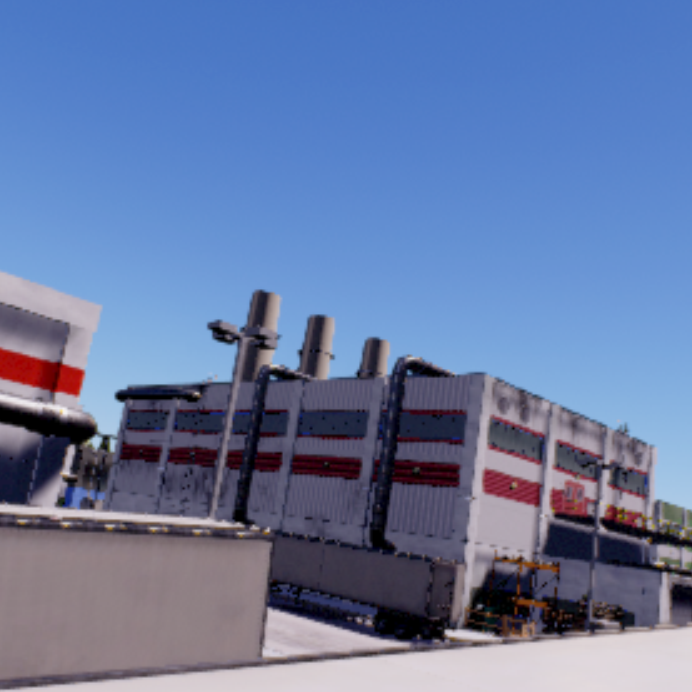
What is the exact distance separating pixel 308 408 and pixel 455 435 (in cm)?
1352

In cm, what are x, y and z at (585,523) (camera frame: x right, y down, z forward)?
(1688, 1273, 5673)

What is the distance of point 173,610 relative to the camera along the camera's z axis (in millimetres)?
14230

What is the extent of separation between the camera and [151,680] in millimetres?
3255

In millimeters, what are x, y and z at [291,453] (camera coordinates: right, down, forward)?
(-4098, 8099, 58507)

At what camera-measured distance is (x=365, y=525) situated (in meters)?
52.0

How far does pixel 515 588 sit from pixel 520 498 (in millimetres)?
5595

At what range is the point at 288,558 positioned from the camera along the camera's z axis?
45.3 metres

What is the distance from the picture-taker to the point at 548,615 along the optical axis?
159 ft

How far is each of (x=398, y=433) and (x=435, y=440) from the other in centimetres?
241

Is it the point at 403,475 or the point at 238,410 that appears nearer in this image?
the point at 403,475

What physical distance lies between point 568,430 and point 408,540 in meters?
14.7

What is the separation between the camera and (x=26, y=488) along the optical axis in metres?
27.0

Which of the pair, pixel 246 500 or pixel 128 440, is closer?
pixel 246 500

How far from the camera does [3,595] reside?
39.6 ft

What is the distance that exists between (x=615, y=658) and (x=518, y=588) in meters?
44.2

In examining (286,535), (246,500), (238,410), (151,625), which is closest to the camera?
(151,625)

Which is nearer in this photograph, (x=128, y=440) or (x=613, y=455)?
(x=613, y=455)

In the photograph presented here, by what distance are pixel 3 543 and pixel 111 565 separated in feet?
6.40

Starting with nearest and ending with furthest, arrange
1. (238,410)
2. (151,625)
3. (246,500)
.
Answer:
(151,625) < (246,500) < (238,410)

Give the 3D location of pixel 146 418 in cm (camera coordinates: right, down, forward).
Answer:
(-1868, 700, 7375)

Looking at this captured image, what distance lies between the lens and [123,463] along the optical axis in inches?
2917

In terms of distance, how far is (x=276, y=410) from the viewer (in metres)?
61.3
